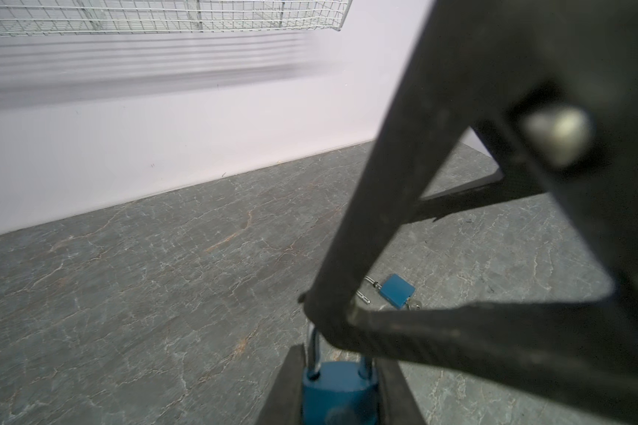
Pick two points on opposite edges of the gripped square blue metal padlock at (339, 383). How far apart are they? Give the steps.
Physical span ≈ 2.2 cm
Edge pixels: (303, 383), (377, 383)
Span in pixels = 377 - 303 = 74 px
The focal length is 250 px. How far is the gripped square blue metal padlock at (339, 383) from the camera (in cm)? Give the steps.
Distance = focal length * physical span / span in pixels = 250 * 2.2 / 74 = 7.4 cm
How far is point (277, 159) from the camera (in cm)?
60.9
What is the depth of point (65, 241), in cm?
40.4
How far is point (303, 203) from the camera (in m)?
0.493
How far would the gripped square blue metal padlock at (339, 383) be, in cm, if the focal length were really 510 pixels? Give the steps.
Distance = focal length * physical span / span in pixels = 510 * 2.2 / 74 = 15.2 cm
